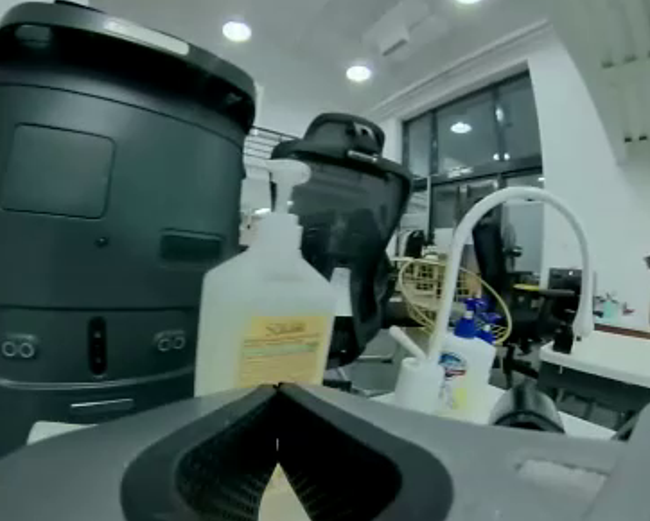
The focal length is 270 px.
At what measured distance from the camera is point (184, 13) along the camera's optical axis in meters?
3.23

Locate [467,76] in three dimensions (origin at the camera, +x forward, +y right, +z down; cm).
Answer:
(445.0, 287.8, -346.8)

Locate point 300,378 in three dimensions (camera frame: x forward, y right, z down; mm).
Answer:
(200, -17, 91)

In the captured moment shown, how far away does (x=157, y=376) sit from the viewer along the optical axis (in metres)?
0.37

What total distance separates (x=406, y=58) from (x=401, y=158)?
2.33 m

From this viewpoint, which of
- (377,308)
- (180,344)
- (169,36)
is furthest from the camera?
(377,308)

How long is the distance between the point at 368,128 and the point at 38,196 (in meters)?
0.86

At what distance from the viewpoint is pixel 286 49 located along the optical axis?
4.45 m

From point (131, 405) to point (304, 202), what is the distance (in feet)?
2.24

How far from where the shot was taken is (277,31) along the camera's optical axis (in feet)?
13.09

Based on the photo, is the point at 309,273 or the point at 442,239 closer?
the point at 309,273

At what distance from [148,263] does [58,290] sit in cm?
13.6

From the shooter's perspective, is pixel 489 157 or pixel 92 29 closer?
pixel 92 29

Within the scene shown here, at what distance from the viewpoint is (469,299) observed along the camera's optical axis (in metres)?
0.36

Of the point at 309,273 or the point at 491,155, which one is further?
the point at 491,155

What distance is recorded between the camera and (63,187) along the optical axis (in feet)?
0.83

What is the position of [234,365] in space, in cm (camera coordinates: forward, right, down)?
(16.5, -5.7, 7.0)

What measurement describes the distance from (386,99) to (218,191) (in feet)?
21.75

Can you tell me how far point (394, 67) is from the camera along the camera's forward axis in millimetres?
4916

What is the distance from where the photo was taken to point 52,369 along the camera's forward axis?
0.822 ft

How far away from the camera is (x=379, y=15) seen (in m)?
3.64

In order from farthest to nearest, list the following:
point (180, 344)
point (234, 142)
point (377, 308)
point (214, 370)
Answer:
point (377, 308) > point (234, 142) > point (180, 344) > point (214, 370)

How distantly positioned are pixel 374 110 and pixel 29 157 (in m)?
7.04
